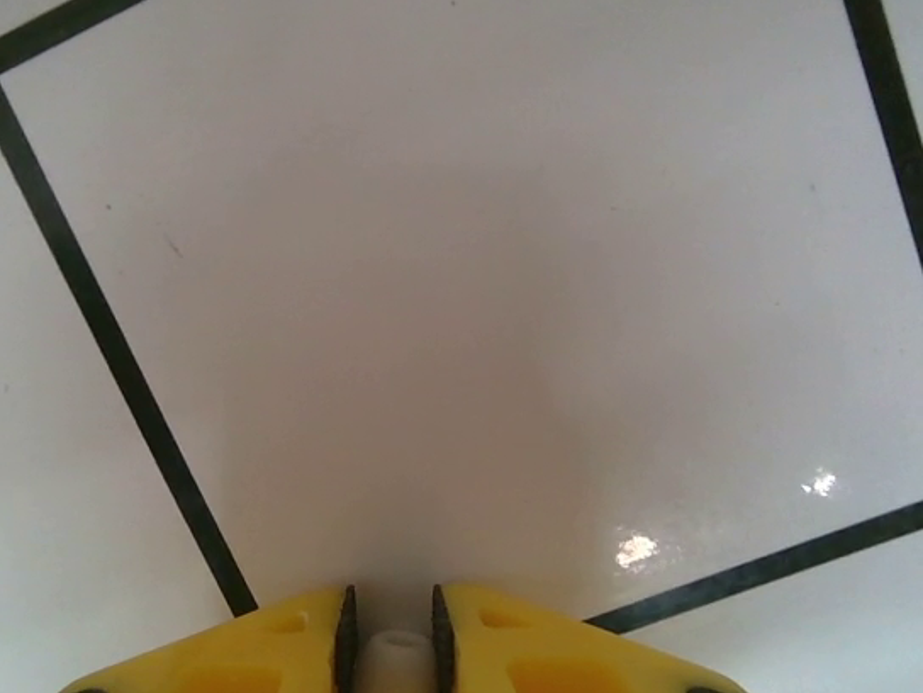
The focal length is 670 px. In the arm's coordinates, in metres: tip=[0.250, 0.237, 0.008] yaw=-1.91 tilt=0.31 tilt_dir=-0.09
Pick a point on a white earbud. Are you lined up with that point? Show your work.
White earbud: at (396, 670)
Going straight down, the gripper lands at: (394, 621)
Gap right in the image ≈ 0.001 m
Gap up in the image ≈ -0.002 m
Image right, in the arm's axes = (cos(yaw), sin(yaw)) = (cos(-1.91), sin(-1.91)) = (-0.333, -0.943)
Image up, in the arm's axes = (-sin(yaw), cos(yaw)) = (0.943, -0.333)
Move = gap right · image right + gap up · image up = 0.001 · (-0.333, -0.943) + (-0.002) · (0.943, -0.333) = (-0.002, 0.000) m
Goal = tip + move = (0.250, 0.237) + (-0.002, 0.000) = (0.248, 0.237) m
Length of the move = √((-0.002)² + 0.000²) = 0.002 m
Lined up (within 0.02 m)? 0.002 < 0.02, so yes
